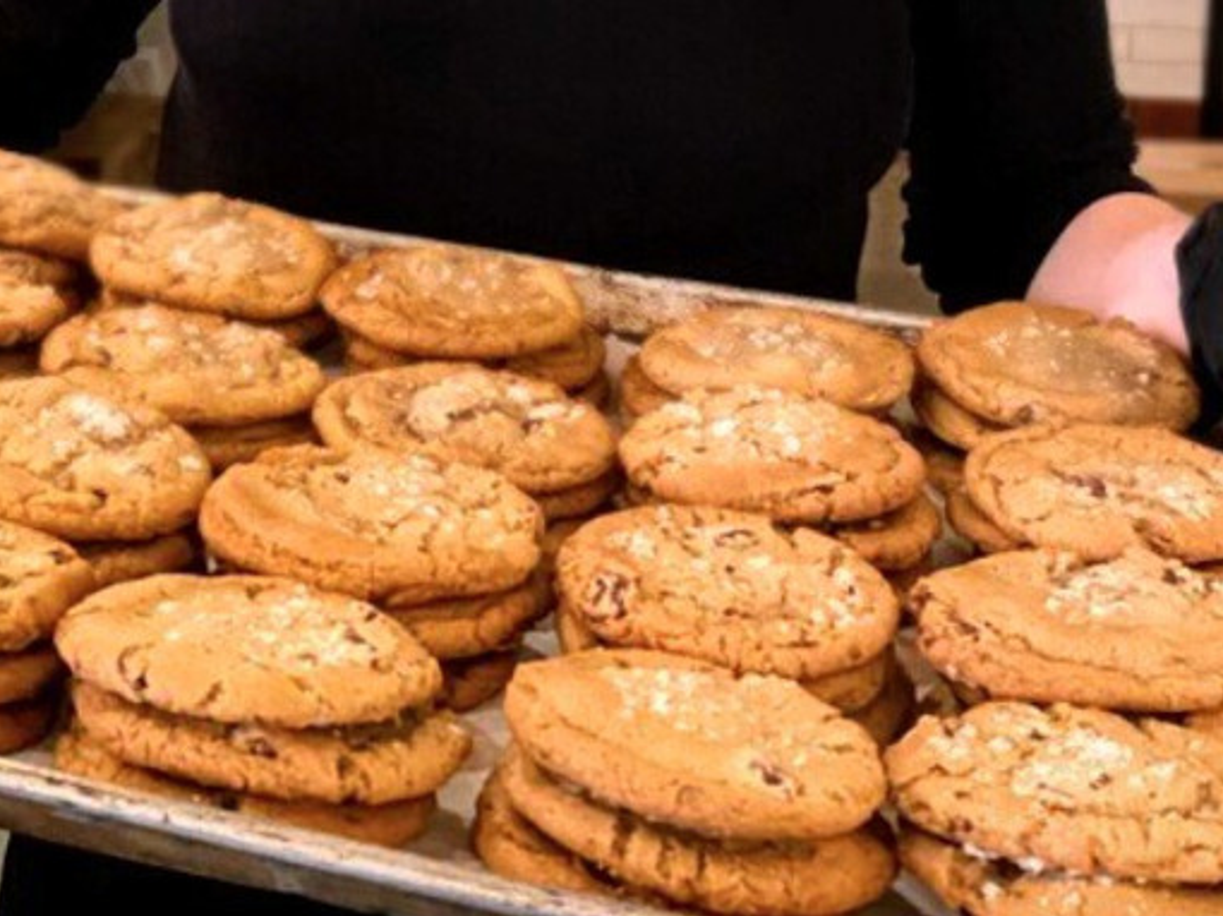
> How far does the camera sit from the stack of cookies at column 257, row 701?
0.778 meters
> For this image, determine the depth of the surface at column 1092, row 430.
0.926 meters
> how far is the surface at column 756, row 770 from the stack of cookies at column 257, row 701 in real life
0.119 meters
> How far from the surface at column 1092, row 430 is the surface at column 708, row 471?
0.118 meters
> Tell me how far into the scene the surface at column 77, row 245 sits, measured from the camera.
1.020 meters
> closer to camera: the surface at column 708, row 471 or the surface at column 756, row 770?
The surface at column 756, row 770
